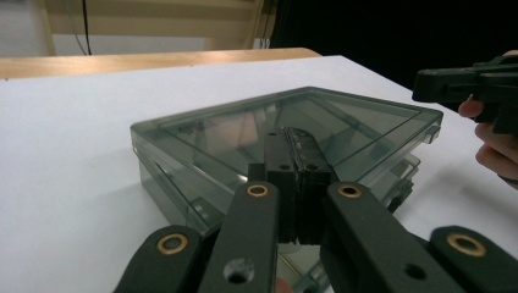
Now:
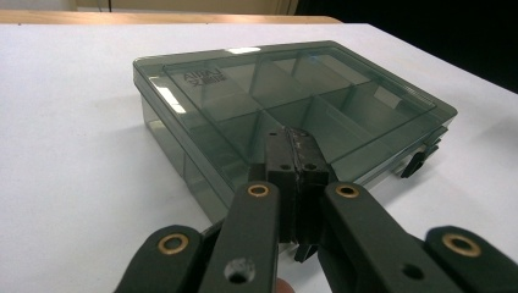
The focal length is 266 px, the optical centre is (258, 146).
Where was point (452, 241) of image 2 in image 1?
on the gripper
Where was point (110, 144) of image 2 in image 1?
[108, 207]
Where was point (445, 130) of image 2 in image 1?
[416, 172]
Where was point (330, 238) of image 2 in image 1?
on the gripper
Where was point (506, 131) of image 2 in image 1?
[469, 159]
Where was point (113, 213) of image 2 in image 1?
[117, 282]
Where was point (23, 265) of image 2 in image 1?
out of view
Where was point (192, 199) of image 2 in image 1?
hidden
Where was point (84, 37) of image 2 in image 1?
[74, 89]
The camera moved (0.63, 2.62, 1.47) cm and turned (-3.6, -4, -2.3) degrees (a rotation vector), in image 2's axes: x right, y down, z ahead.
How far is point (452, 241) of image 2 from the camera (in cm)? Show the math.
Match in image 1: it moves with the camera, so can't triangulate
Estimated depth ≈ 5.3 cm
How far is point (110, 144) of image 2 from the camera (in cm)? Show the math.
Match in image 1: (108, 207)
Lens distortion: small
Corrected for the turn = (108, 207) rotated by (3.6, 4, 2.3) degrees = (131, 182)
Disparity in y = 182 - 144 = 38 px
Pixels from centre = 182 - 146 = 36 px
Depth = (focal length · move down - pixels from centre · move ahead) / disparity = (266 · 2.62 - 36 · 1.47) / 38 = (696.92 - 52.92) / 38 = 644 / 38 = 16.9 cm
